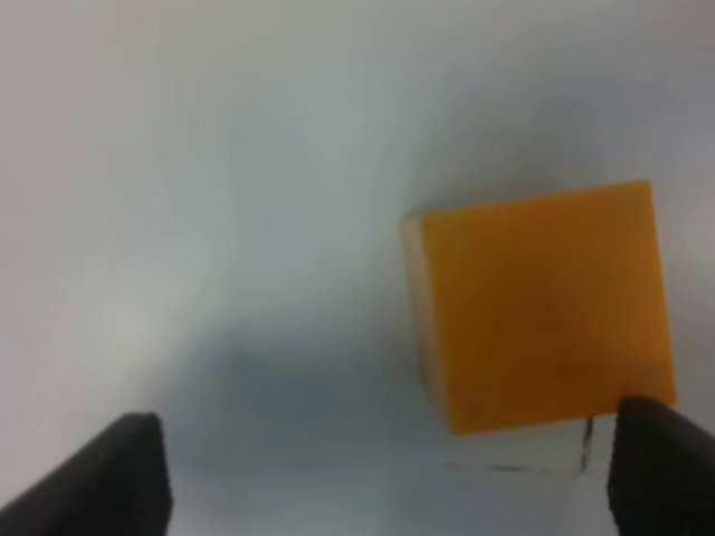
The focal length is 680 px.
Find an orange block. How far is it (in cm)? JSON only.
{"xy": [540, 298], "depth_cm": 11.9}
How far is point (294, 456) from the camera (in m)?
0.16
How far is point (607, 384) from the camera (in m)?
0.12
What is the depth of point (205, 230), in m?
0.15
